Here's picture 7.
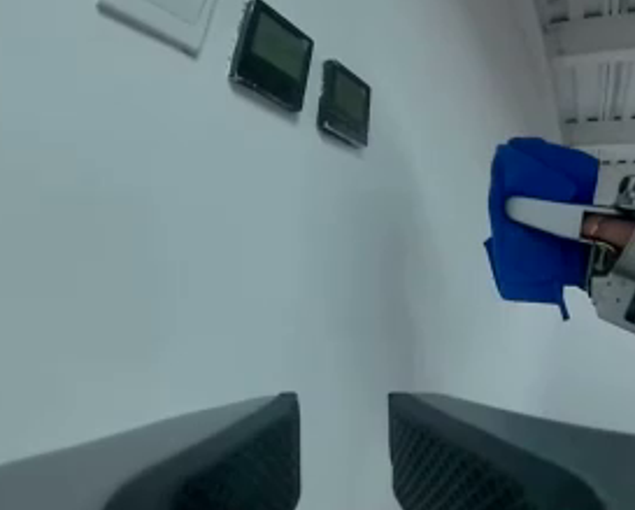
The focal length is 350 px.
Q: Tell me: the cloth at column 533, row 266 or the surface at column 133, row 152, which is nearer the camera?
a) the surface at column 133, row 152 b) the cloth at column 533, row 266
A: a)
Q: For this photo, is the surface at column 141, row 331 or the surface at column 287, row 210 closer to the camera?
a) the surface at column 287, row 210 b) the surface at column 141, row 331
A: b)
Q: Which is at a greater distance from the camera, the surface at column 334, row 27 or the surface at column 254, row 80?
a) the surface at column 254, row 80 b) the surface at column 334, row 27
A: b)
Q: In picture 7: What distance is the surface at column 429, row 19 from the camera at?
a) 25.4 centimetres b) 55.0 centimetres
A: b)
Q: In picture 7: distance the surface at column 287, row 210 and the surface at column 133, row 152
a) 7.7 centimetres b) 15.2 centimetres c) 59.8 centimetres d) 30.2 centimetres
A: b)
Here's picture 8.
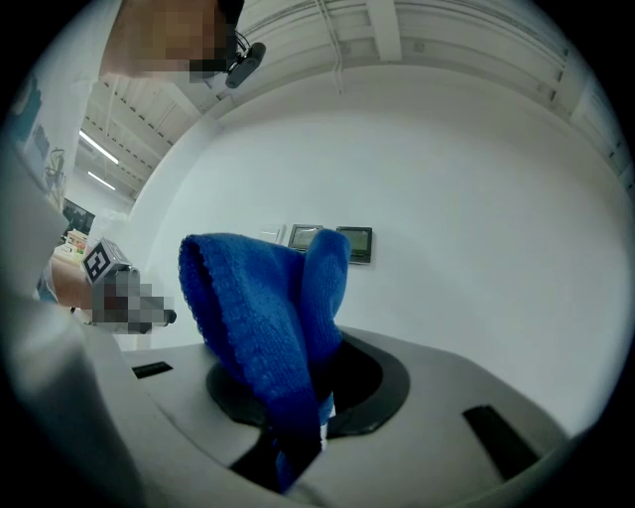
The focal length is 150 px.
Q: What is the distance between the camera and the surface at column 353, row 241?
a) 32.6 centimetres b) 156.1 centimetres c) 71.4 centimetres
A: a)
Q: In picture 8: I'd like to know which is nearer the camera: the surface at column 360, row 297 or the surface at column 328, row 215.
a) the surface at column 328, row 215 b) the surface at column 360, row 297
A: b)
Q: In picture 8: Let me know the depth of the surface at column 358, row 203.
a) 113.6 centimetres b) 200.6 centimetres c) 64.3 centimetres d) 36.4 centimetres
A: d)
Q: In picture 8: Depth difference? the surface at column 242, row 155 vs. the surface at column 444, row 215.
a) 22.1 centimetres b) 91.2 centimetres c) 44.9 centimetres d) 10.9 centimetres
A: c)
